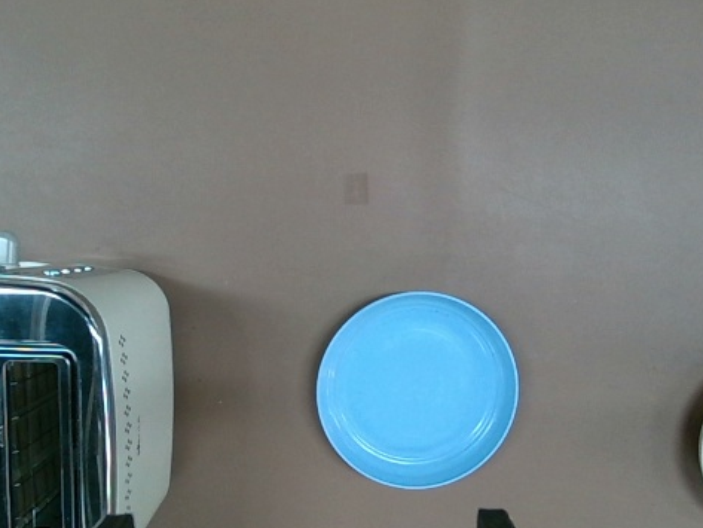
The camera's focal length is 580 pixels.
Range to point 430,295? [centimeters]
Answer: roughly 55.7 centimeters
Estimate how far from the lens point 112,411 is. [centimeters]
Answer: roughly 39.1 centimeters
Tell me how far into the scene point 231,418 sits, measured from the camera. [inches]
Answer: roughly 22.5 inches
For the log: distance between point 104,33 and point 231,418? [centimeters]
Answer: roughly 38.7 centimeters
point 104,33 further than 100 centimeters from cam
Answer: no
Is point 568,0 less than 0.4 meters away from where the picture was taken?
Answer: no
